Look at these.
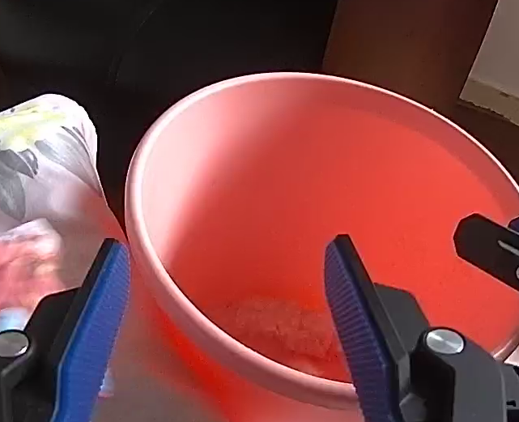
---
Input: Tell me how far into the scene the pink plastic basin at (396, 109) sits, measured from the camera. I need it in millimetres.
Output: Approximately 325 mm.
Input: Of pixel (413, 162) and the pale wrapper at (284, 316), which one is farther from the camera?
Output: The pale wrapper at (284, 316), by depth.
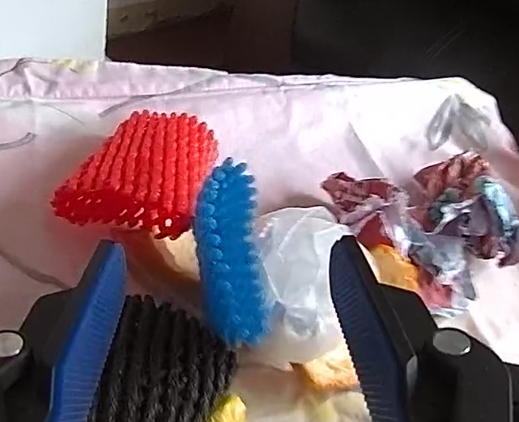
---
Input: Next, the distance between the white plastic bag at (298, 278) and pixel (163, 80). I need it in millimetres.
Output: I get 190 mm.
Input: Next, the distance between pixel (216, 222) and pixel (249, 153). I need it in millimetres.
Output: Just about 165 mm.
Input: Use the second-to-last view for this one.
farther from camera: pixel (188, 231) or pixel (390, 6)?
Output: Pixel (390, 6) is farther.
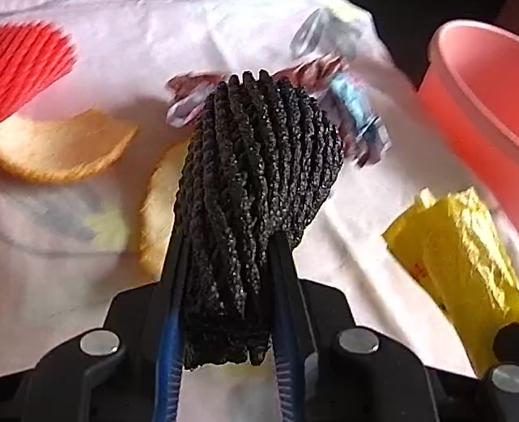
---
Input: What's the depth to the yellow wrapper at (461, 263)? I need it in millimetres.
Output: Roughly 190 mm.
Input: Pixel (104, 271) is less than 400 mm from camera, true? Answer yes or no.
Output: Yes.
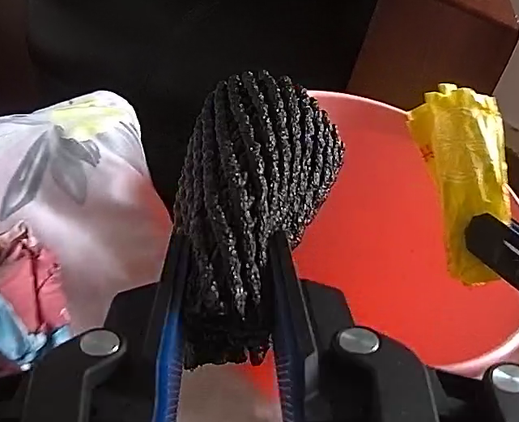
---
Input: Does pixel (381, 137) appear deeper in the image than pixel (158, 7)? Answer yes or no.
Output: No.
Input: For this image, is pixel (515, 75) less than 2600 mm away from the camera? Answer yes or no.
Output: Yes.
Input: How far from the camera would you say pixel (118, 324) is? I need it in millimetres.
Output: I'd say 89 mm.
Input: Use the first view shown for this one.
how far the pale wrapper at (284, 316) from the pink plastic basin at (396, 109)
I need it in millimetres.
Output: Close to 191 mm.
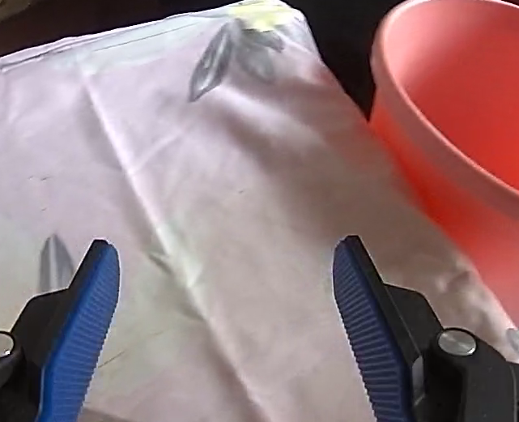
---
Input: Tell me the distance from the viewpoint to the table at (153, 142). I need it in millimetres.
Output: Approximately 259 mm.
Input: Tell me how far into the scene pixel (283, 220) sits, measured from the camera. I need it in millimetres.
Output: 238 mm from the camera.
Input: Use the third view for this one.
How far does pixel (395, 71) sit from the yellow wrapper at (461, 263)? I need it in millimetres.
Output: The distance is about 211 mm.
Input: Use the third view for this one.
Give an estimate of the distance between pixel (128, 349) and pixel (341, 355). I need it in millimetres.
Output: Close to 35 mm.
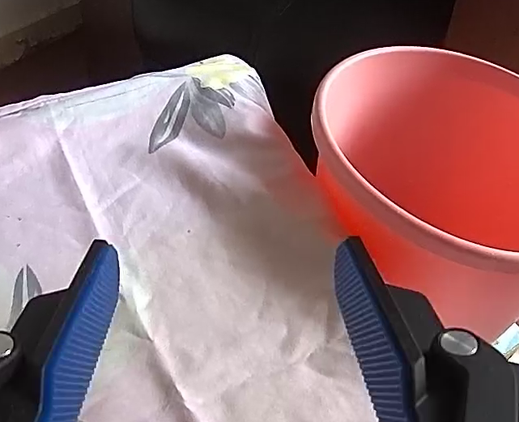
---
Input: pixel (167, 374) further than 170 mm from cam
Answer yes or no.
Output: Yes.
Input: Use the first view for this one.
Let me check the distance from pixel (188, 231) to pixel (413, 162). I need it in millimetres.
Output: About 157 mm, straight-line.
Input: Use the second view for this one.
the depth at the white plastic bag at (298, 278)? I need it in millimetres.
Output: 177 mm, roughly.
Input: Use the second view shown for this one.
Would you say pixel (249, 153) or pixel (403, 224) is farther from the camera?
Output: Pixel (249, 153) lies farther out.
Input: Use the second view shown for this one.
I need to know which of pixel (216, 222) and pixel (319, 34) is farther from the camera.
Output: Pixel (319, 34), it's more distant.
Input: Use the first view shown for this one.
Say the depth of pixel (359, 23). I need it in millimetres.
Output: Looks like 546 mm.
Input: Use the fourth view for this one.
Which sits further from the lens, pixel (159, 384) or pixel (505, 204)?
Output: Farther: pixel (505, 204)
